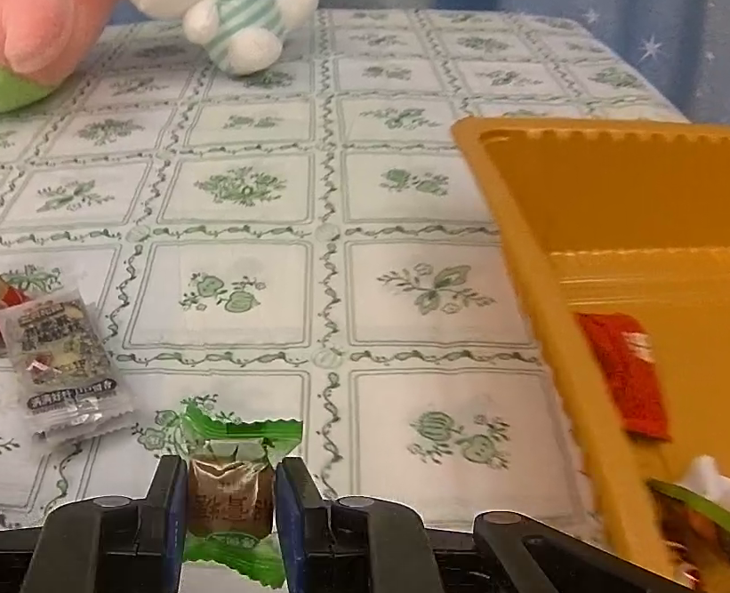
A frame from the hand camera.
How much farther from the viewer is pixel <108, 41> than pixel <93, 526>? No need to be exact. Reply in plain English.
Answer: The additional distance from the camera to pixel <108, 41>, beyond pixel <93, 526>, is 51 cm.
